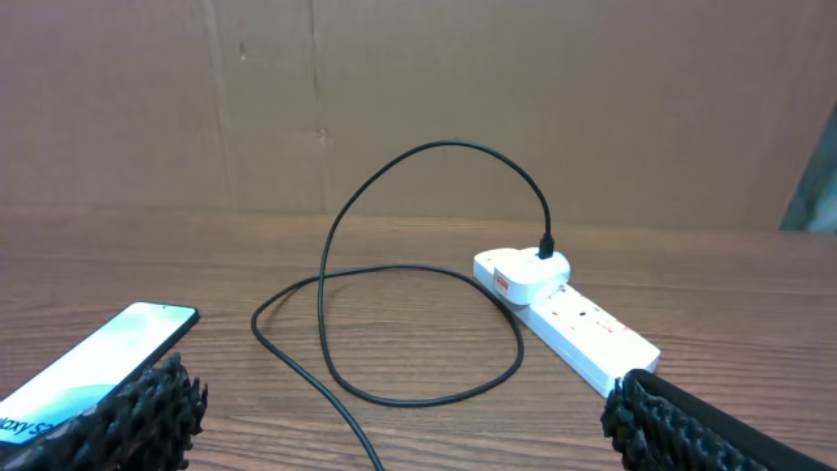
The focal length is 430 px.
**which way would the power strip @ column 603, row 348 have to go, left or right, to be in the middle of the frame horizontally?
1) right 2) left**
2

**Taking the power strip @ column 603, row 348 as the fixed target, in which direction, right or left, must the phone @ column 106, row 361 travel within the frame?
1) right 2) left**
1

**Would the gripper fingertips undershoot the power strip @ column 603, row 348 given a forward move of 0.3 metres?
1) No 2) Yes**
1

